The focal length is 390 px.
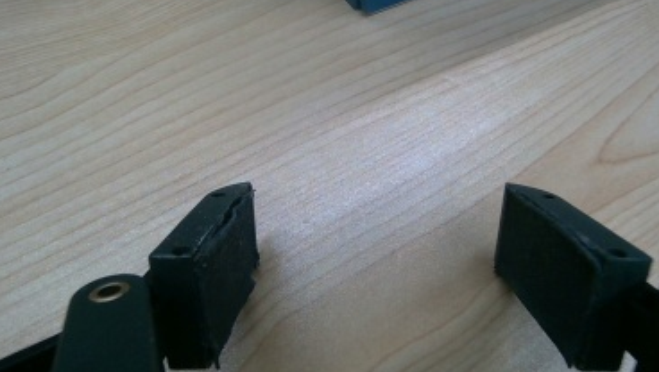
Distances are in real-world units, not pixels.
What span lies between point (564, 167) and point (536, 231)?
0.057m

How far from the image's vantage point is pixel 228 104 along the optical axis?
134mm

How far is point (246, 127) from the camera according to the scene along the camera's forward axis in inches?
5.09

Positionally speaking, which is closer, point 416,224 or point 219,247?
point 219,247

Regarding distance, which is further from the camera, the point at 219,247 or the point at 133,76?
the point at 133,76

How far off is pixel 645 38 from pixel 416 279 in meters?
0.137

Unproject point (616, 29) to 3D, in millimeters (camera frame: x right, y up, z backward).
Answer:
(114, 62, -150)

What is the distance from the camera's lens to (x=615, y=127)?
12.6 cm

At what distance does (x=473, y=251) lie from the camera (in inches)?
4.19

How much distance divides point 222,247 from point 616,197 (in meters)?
0.114

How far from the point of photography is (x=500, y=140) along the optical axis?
125 mm

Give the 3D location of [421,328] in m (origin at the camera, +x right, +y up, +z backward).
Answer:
(0.023, -0.036, -0.097)

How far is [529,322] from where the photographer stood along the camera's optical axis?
0.097 m

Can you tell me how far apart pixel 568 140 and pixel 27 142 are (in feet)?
0.578

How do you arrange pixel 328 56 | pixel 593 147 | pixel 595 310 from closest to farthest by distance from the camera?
1. pixel 595 310
2. pixel 593 147
3. pixel 328 56

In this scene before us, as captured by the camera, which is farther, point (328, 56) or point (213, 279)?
point (328, 56)

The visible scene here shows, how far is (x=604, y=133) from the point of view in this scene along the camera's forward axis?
0.125 meters

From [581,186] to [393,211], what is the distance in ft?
0.191

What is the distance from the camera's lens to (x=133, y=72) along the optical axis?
14.3cm

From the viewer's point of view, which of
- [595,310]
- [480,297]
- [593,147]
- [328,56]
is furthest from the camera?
[328,56]

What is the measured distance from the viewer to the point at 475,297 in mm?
100

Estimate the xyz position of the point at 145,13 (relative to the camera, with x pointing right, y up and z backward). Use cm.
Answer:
(-7.5, 7.1, -16.0)

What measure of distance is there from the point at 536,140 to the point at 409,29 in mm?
65
